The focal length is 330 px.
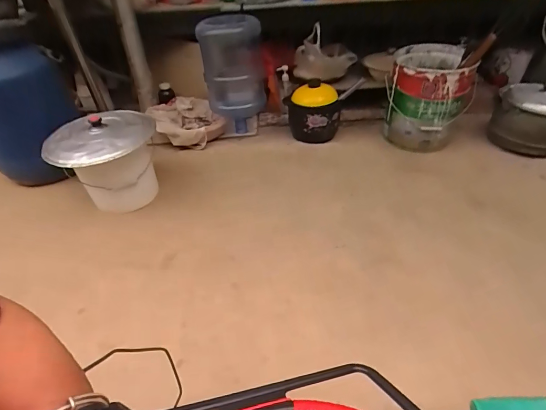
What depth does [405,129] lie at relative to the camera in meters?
1.353

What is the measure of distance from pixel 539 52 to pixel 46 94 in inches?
75.70

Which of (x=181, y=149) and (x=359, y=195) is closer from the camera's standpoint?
(x=359, y=195)

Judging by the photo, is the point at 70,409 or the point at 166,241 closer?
the point at 70,409

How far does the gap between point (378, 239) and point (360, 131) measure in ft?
2.237

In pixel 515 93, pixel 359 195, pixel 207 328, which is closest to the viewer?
pixel 207 328

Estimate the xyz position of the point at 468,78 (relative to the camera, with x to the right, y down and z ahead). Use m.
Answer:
(0.686, -0.445, 1.187)

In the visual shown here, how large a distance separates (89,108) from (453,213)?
65.89 inches

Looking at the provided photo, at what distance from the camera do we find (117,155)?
0.975m

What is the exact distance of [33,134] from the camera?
113.5 centimetres

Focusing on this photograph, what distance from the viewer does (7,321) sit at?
26.1 centimetres

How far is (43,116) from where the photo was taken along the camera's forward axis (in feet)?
3.683

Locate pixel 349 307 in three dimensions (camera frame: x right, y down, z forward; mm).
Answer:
(193, 259, 847)

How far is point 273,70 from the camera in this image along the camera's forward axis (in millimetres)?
1606

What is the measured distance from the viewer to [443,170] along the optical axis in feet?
4.156

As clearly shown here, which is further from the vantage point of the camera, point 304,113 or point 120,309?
point 304,113

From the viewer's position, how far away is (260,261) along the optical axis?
0.979 meters

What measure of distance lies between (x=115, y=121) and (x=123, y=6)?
598mm

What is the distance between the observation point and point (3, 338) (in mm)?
247

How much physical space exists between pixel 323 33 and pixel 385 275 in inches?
42.45

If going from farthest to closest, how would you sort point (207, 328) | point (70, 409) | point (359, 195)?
point (359, 195)
point (207, 328)
point (70, 409)

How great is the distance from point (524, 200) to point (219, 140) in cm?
121.7

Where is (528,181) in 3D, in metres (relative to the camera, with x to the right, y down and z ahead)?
(0.933, -0.085, 1.236)
